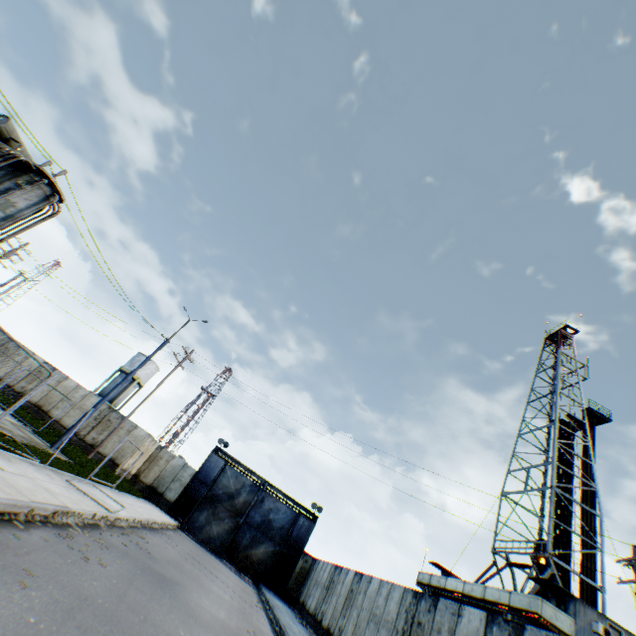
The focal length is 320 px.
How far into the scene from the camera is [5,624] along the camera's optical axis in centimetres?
339

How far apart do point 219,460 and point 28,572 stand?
2599 cm

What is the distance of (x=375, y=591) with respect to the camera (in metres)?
14.1

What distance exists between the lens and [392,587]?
42.9 ft

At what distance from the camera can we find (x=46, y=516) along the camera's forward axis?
7.26 metres

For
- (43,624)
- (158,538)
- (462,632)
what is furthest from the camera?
(158,538)

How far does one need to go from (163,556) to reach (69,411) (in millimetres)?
19697

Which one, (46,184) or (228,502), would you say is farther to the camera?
(228,502)

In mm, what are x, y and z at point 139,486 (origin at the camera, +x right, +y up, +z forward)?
(-14690, -13871, 26188)

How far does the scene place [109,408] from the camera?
1019 inches

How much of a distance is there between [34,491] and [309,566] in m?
25.0

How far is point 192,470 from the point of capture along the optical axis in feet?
90.7

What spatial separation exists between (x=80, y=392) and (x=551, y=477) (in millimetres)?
38079

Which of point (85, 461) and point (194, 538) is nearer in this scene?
point (85, 461)

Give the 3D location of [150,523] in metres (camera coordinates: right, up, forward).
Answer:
(-8.60, -10.54, 16.33)

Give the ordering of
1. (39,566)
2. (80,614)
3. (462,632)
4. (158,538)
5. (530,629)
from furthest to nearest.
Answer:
1. (158,538)
2. (462,632)
3. (530,629)
4. (39,566)
5. (80,614)

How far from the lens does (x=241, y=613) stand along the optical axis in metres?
11.5

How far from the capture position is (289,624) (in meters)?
14.8

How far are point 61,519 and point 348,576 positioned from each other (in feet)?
52.1

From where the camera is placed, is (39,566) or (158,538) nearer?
(39,566)

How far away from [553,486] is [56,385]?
131 ft

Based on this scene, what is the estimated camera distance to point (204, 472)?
2775 cm

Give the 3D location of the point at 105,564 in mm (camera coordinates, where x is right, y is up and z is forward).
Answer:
(-4631, -5390, 6941)
